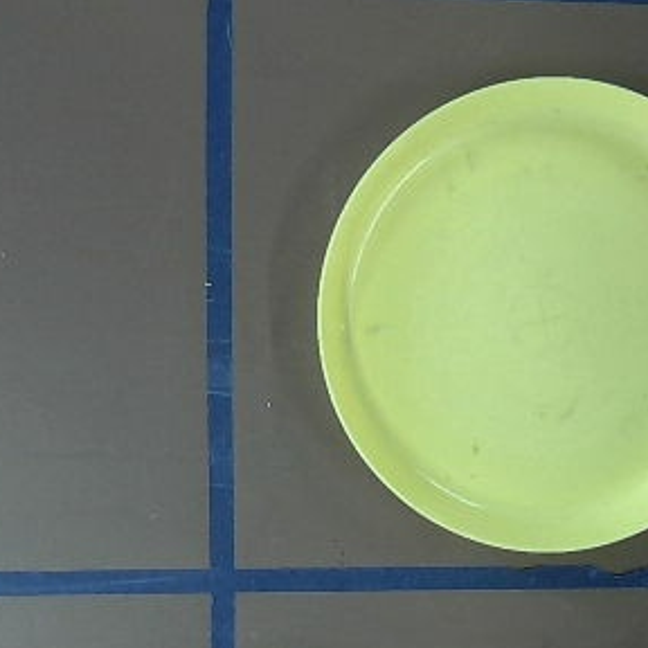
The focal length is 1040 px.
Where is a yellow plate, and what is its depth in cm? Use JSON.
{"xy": [550, 304], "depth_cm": 42.6}
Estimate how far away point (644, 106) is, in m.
0.409
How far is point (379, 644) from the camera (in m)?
0.438
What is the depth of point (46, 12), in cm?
40.0
